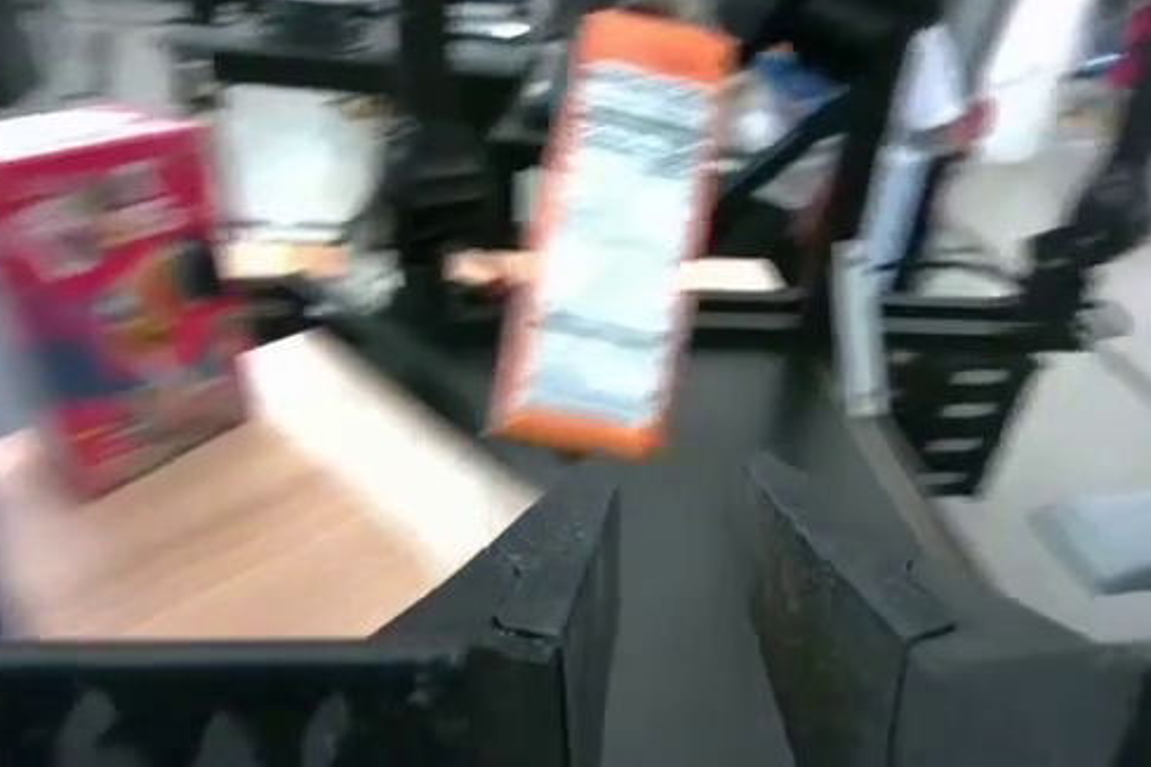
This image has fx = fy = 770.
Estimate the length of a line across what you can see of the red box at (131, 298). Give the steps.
Real span ≈ 12.4 cm
Opposite edges: (36, 116), (204, 437)
Apparent span = sqrt((204 - 36)^2 + (437 - 116)^2) = 362 px
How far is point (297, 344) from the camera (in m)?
0.359
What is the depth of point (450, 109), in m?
0.569
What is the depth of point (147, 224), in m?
0.252
